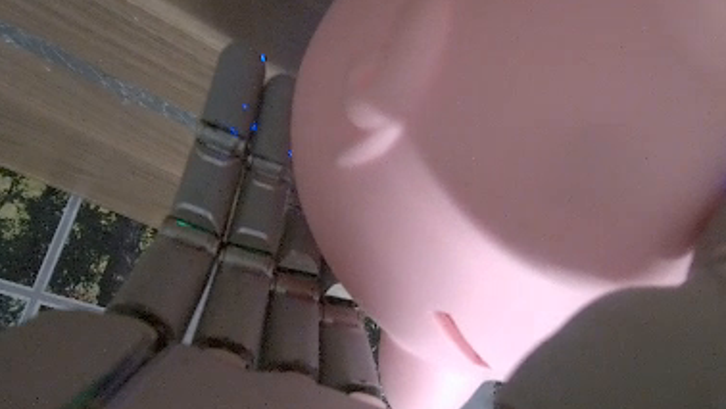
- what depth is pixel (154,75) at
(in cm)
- 23.1 cm.
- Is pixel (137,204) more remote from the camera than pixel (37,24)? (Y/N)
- Y.
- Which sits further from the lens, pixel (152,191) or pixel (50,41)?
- Pixel (152,191).
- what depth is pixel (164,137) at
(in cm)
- 28.7 cm.
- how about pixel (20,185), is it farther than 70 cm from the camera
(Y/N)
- N.
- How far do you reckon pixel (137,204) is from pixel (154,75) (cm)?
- 23.5 cm.
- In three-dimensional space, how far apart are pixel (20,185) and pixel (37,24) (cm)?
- 30.6 cm.
